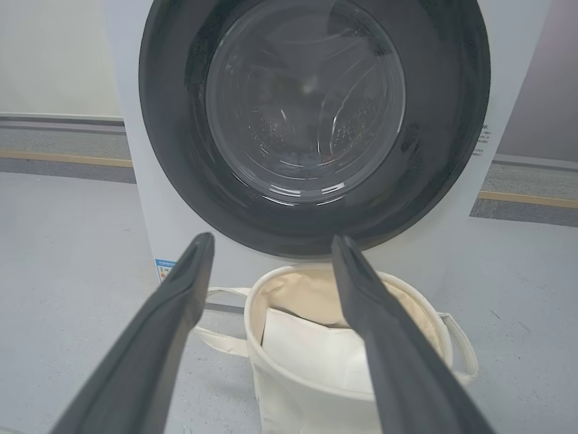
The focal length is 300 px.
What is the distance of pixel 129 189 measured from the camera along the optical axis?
51.02 inches

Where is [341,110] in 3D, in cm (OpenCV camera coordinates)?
(8.2, -16.8, 46.2)

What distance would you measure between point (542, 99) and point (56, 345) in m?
1.827

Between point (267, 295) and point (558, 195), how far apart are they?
1.201 meters

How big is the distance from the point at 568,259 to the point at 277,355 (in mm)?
1045

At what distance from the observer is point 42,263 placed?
0.872 metres

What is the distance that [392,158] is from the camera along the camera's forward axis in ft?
1.479

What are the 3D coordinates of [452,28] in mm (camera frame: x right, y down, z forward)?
(193, -223, 336)

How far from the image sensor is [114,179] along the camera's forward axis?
135.7cm

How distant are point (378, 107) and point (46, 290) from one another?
938 mm

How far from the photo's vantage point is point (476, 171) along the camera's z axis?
46.1 centimetres

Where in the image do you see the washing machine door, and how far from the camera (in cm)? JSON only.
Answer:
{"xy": [314, 229], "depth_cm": 51.1}

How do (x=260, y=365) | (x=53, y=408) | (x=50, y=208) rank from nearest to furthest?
(x=260, y=365)
(x=53, y=408)
(x=50, y=208)

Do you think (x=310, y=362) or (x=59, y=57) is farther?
(x=59, y=57)

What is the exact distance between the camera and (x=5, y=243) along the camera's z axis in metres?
0.939

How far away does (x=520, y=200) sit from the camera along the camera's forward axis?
1121mm

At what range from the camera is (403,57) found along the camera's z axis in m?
0.386
